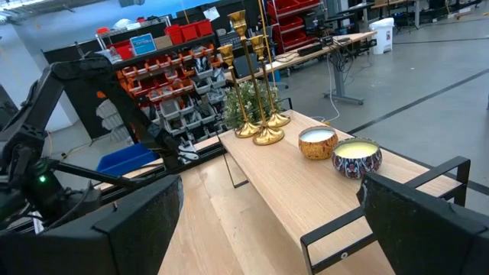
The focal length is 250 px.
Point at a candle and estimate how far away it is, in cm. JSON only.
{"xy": [354, 150], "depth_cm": 33.0}
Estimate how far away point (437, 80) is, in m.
3.057
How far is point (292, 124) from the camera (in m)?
0.544
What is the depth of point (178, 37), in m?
2.269
